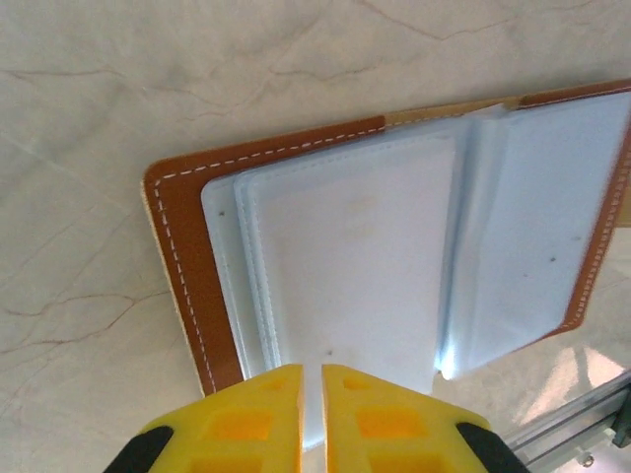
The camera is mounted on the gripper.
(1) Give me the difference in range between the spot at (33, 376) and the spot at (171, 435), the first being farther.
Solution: 2.7 centimetres
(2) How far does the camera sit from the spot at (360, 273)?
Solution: 10.2 centimetres
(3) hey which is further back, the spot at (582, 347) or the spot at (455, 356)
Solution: The spot at (582, 347)
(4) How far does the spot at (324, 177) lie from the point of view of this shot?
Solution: 8.6 centimetres
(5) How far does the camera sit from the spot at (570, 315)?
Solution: 16.5 centimetres
